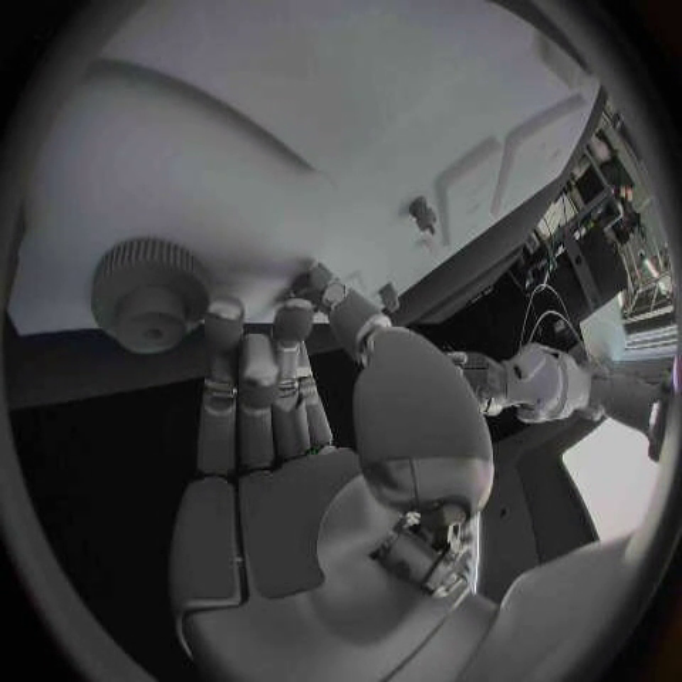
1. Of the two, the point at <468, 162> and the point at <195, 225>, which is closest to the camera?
Going with the point at <195, 225>.
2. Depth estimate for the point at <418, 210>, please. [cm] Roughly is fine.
It's about 11 centimetres away.
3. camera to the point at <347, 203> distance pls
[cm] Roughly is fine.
The point at <347, 203> sits about 9 centimetres away.
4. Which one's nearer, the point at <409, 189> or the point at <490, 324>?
It looks like the point at <409, 189> is nearer.
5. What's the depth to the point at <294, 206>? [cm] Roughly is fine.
Estimated at 8 centimetres.
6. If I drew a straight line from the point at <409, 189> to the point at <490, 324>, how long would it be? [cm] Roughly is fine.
Straight line: 256 centimetres.
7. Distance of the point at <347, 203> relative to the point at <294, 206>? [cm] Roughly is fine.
Roughly 3 centimetres in a straight line.
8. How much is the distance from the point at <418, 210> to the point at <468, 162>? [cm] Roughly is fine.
Best guess: 4 centimetres.
